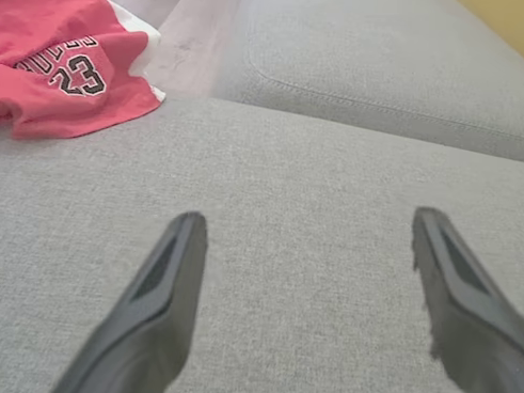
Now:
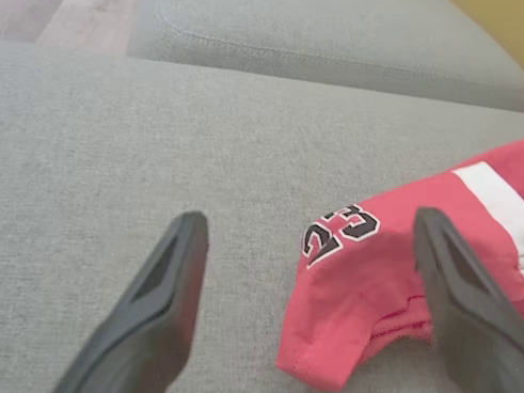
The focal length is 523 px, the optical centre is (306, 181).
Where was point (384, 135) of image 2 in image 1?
[464, 192]
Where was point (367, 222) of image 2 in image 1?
hidden
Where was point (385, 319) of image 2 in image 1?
hidden
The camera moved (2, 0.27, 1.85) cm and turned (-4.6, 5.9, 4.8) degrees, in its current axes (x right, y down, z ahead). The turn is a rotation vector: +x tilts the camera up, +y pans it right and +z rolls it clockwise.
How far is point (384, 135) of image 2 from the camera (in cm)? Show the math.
Match in image 1: (464, 192)
Lens distortion: small
Without the rotation = (464, 192) rotated by (4.6, -5.9, -4.8) degrees = (406, 139)
Disparity in x = 406 - 384 = 22 px
Pixels from centre = 406 - 306 = 100 px
Depth = (focal length × move right - pixels from centre × move ahead) / disparity = (523 × 2 - 100 × 1.85) / 22 = (1046 - 185) / 22 = 861 / 22 = 39.1 cm
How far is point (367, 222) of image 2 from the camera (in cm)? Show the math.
Match in image 1: hidden, so can't triangulate
Depth by eye ≈ 21.6 cm
